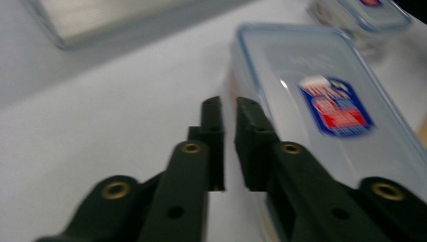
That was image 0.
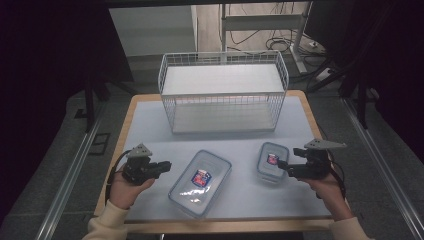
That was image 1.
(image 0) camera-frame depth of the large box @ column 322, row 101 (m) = 0.171
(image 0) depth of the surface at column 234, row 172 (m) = 0.197
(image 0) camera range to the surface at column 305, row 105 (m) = 0.166
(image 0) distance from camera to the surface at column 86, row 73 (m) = 0.218
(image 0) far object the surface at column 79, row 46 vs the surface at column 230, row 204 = surface at column 79, row 46
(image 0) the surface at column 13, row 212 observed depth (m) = 0.151
